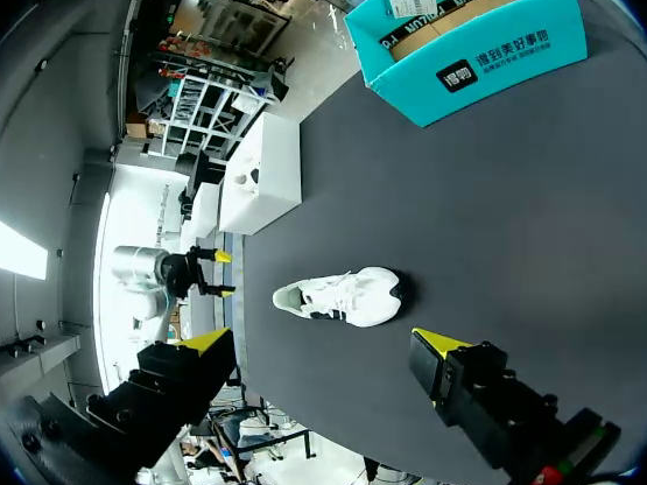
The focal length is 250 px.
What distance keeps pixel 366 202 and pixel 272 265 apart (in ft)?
1.44

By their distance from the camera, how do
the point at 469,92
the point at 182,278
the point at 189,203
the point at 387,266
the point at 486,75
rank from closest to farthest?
the point at 486,75
the point at 469,92
the point at 387,266
the point at 182,278
the point at 189,203

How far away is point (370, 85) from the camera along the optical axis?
1.010ft

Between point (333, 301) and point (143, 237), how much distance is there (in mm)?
4761

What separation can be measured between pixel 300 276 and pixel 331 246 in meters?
0.15

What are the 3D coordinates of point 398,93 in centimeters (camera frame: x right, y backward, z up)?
(11.8, -32.2, 23.5)

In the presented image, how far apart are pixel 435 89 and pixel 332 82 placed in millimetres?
2214

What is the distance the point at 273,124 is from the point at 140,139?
5.20m

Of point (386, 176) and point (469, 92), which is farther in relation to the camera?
point (386, 176)

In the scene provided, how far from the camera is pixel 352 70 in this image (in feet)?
6.06

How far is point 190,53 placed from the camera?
6.812 ft

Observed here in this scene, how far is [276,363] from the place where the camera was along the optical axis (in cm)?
74.4

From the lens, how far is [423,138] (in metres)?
0.40

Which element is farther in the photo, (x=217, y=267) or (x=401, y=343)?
(x=217, y=267)

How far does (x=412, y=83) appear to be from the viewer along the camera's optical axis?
0.30 m

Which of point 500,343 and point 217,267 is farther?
point 217,267

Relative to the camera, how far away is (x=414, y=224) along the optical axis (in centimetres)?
41.0

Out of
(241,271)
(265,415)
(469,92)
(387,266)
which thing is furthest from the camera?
(265,415)

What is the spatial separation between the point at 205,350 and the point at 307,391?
0.64 m

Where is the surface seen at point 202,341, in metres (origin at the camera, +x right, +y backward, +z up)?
(-0.051, -0.088, -0.042)

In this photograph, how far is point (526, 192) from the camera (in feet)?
0.83

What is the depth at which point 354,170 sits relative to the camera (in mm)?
544

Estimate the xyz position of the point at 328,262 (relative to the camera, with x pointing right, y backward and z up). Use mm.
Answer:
(11, -587, -49)
